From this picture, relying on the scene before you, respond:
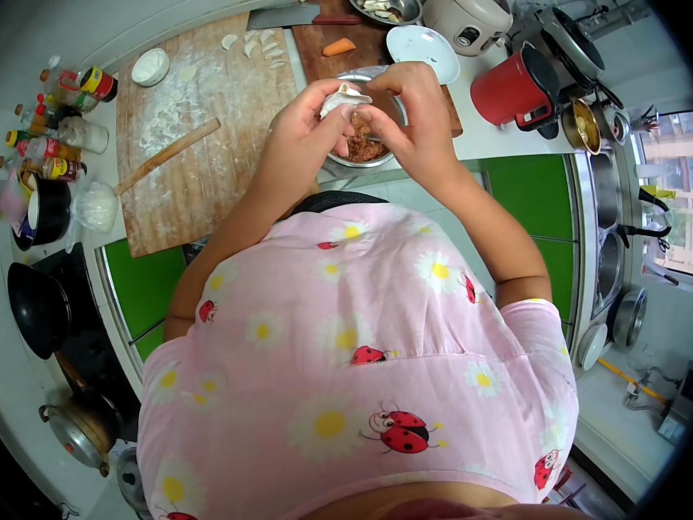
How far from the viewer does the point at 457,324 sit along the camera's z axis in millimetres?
213

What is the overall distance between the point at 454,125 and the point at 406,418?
62.2 centimetres

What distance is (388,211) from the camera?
1.141 ft

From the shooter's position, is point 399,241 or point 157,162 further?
point 157,162

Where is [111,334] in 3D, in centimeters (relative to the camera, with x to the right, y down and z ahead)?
(-65.4, 22.5, 50.9)

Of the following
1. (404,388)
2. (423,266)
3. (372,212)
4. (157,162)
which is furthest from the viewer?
(157,162)

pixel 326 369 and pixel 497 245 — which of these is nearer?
pixel 326 369

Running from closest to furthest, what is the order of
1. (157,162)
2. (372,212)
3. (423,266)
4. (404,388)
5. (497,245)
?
(404,388) < (423,266) < (497,245) < (372,212) < (157,162)

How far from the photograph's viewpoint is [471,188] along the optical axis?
26.5cm

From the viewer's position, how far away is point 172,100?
0.437m

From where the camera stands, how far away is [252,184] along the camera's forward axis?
0.225 m

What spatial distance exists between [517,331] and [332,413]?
207mm

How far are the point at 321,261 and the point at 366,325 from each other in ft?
0.281

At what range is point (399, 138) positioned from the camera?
211 mm

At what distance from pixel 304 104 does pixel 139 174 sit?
0.498 meters

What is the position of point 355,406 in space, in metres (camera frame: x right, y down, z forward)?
(0.008, 0.095, 0.154)

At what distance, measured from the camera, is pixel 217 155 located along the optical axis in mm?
489

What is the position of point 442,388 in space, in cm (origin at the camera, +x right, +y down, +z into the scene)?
(6.9, 9.0, 16.3)

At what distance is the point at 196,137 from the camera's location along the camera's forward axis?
453 mm

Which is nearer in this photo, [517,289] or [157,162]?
[517,289]

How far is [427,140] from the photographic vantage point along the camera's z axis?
204 mm

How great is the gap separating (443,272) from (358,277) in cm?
8.5

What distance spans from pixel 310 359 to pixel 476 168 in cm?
148.5
